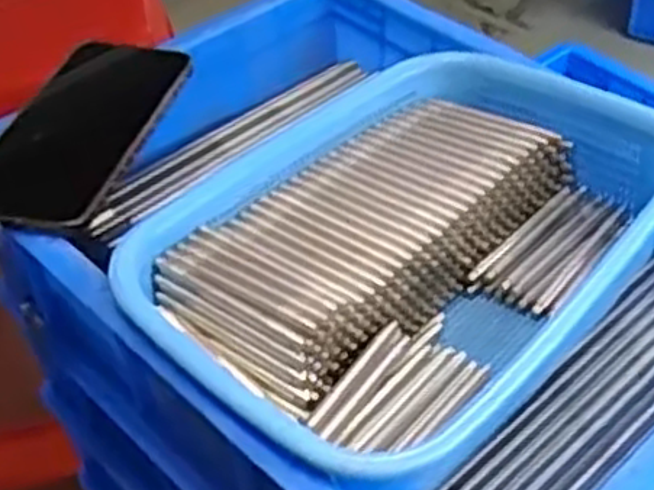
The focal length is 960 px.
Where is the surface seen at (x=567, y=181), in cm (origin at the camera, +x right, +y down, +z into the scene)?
(14.5, -3.8, 57.3)

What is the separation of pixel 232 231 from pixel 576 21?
51.67 inches

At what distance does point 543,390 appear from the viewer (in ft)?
1.58

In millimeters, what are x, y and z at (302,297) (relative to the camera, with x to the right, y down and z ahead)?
(-12, 25, 463)

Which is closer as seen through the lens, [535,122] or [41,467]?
[535,122]

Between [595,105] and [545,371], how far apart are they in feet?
0.54

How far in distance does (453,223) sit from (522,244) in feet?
0.16

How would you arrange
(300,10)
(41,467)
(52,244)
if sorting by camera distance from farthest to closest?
(41,467) > (300,10) > (52,244)

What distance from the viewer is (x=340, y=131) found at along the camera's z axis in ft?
1.84

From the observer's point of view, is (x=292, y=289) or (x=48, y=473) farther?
(x=48, y=473)

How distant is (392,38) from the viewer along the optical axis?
666mm

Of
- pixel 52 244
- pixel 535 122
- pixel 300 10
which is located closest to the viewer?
pixel 52 244

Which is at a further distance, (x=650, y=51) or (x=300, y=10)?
(x=650, y=51)

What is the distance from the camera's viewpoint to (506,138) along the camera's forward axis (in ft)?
1.83

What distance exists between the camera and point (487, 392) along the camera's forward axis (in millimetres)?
472

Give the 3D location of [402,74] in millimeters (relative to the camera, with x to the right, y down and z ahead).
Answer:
(47, -105, 593)

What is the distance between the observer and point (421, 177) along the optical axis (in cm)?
54.8

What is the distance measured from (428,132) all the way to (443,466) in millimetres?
216

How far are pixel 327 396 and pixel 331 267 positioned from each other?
7.0 cm

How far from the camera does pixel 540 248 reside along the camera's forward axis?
536mm

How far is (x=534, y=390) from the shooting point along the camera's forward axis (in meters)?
0.48

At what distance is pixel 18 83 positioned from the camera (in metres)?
0.68

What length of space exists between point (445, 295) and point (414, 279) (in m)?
0.03
